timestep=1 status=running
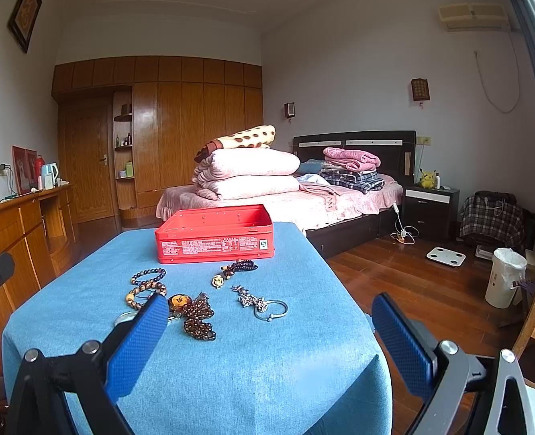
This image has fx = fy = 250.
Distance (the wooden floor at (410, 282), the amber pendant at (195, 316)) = 4.6 feet.
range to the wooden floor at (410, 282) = 4.2 feet.
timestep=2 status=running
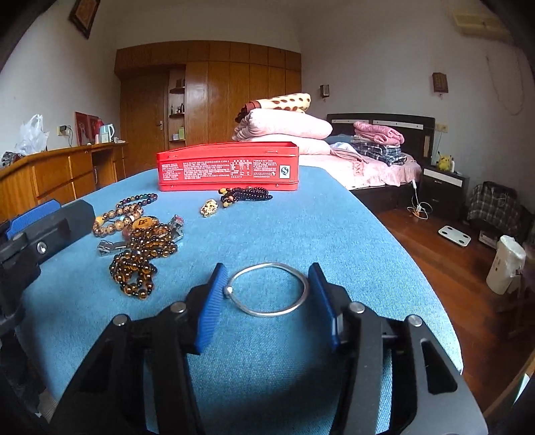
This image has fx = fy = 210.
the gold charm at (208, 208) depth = 0.7 feet.
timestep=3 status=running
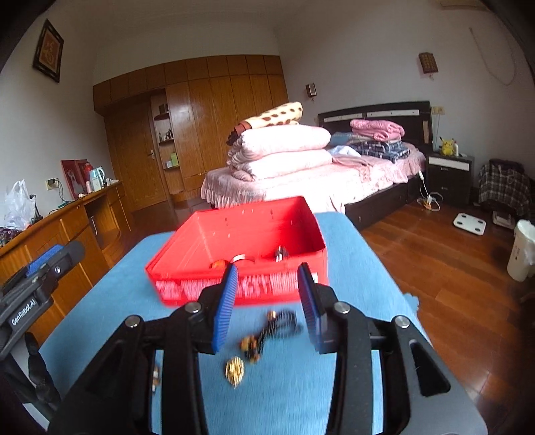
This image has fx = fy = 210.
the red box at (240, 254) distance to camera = 1.2 feet.
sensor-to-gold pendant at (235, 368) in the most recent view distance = 0.5 feet.
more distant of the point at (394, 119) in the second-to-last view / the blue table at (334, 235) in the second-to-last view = The point at (394, 119) in the second-to-last view.
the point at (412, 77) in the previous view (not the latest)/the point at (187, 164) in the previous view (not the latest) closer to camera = The point at (187, 164) in the previous view (not the latest).
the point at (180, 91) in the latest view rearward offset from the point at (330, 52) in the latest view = 1.5 feet.
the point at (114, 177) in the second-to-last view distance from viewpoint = 5.3 feet.
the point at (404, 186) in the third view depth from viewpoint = 5.0 feet.
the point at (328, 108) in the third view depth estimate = 9.4 feet.
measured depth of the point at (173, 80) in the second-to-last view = 9.2 feet.
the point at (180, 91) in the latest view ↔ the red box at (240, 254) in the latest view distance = 11.7 feet.
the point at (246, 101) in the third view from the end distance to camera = 13.3 feet.
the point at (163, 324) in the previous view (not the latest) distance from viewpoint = 0.2 feet.
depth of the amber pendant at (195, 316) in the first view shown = 0.9 feet.
